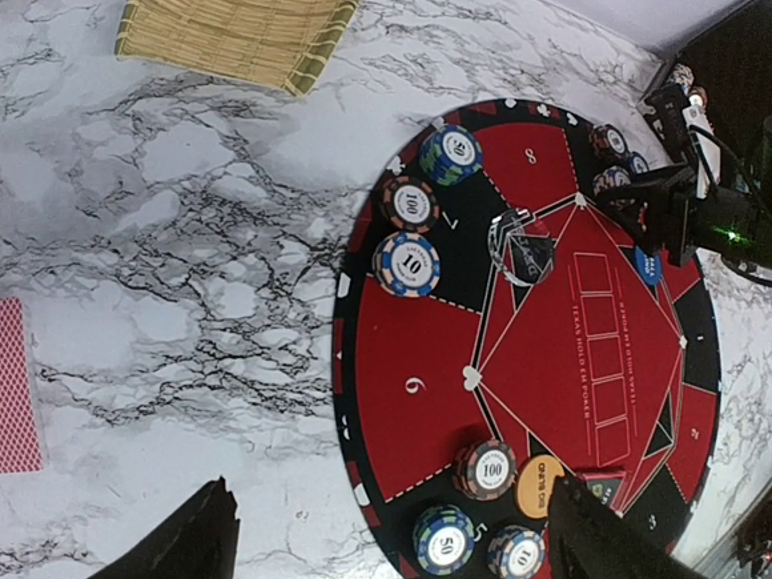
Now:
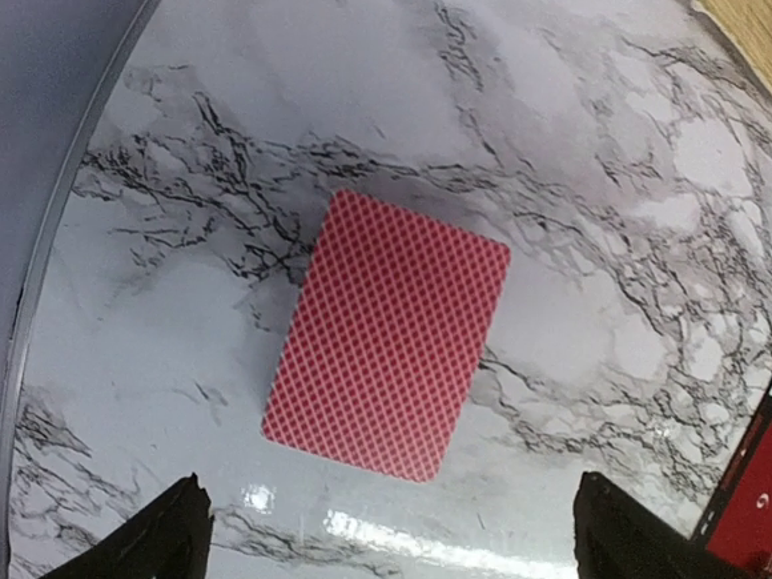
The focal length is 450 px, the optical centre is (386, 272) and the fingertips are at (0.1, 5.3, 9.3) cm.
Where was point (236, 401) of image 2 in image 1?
out of view
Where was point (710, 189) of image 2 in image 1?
[184, 177]
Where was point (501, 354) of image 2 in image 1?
[58, 367]
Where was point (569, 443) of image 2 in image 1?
[140, 409]
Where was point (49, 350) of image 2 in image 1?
out of view
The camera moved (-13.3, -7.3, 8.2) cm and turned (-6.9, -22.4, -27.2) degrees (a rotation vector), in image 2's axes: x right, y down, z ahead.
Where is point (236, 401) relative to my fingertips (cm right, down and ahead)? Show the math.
In image 1: out of view, so can't triangulate
Depth ≈ 15.9 cm
Right of the camera ≈ -5.7 cm
Down from the camera ≈ 4.9 cm
Offset = (right, down, depth) - fingertips = (-5.7, 4.9, 15.9) - (0.1, 5.3, 9.3) = (-5.8, -0.4, 6.6) cm
Between the fingers? no
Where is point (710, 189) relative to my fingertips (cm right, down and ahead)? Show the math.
In image 1: (184, 177)
Lens distortion: too large to triangulate
Depth ≈ 17.6 cm
Right of the camera ≈ 15.6 cm
Down from the camera ≈ -4.0 cm
Offset = (right, down, depth) - fingertips = (15.6, -4.0, 17.6) - (0.1, 5.3, 9.3) = (15.5, -9.3, 8.3) cm
Between the fingers? no
